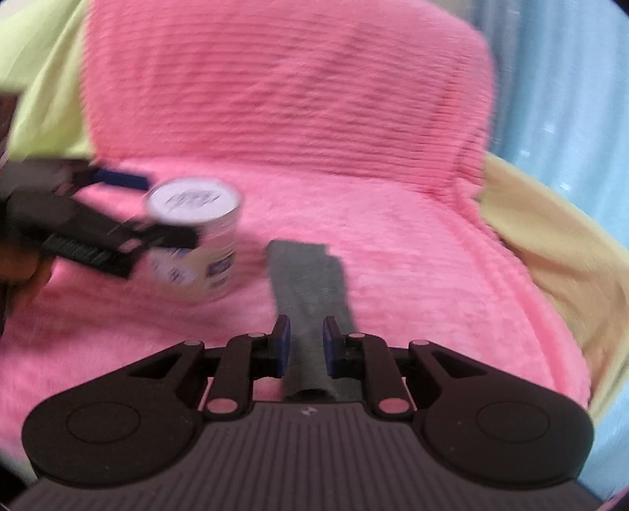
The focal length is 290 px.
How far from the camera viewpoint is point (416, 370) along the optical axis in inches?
3.06

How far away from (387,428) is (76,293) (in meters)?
0.287

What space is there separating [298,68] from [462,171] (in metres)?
0.385

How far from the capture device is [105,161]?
463 mm

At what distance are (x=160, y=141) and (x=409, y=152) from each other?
1.588ft

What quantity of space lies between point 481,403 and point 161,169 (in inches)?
20.63

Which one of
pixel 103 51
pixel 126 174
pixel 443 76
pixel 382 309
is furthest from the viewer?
pixel 443 76

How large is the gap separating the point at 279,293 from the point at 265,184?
0.849ft

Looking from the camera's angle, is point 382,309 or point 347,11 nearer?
point 382,309

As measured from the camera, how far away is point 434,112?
1.689 feet

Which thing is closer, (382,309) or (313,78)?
(382,309)

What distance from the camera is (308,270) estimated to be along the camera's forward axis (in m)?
0.274

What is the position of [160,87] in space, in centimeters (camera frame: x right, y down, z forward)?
(-25.2, -28.1, 39.8)

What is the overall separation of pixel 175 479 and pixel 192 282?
0.205 m

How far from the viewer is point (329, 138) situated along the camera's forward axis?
0.505 meters

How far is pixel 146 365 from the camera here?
6.9 cm

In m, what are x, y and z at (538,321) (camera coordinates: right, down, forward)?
(0.289, 0.089, 0.276)

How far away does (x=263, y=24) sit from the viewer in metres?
0.375

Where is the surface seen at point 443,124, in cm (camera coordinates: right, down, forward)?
(28.0, -26.4, 52.0)

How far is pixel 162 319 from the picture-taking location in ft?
0.716

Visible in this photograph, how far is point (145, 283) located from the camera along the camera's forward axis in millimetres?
244

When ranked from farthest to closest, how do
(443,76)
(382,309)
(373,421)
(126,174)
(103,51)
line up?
(443,76) → (103,51) → (382,309) → (126,174) → (373,421)
